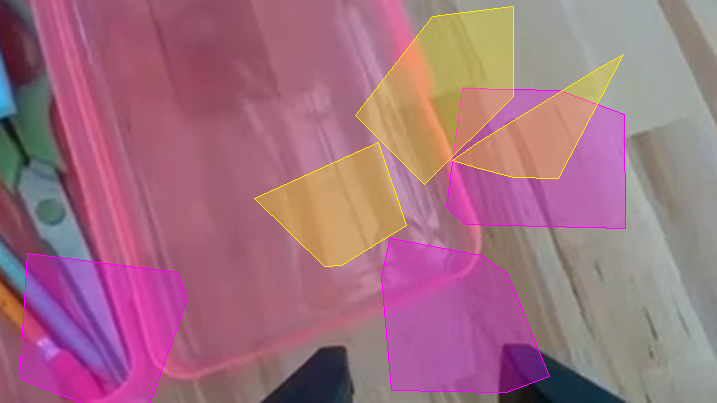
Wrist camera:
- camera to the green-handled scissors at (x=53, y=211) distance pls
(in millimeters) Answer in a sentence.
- The distance from the camera to the green-handled scissors at (x=53, y=211) is 295 mm.
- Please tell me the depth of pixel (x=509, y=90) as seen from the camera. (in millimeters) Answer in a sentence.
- Pixel (x=509, y=90) sits 333 mm from the camera.
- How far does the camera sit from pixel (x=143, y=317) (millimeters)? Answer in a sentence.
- The camera sees pixel (x=143, y=317) at a depth of 289 mm.
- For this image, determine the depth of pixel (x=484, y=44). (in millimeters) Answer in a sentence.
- The camera sees pixel (x=484, y=44) at a depth of 340 mm.
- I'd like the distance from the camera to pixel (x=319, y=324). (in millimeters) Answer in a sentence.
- In this image, the depth of pixel (x=319, y=324) is roughly 298 mm.
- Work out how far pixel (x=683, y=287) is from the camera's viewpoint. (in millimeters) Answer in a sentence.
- The picture puts pixel (x=683, y=287) at a depth of 310 mm.
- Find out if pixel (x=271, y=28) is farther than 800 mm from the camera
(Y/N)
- N
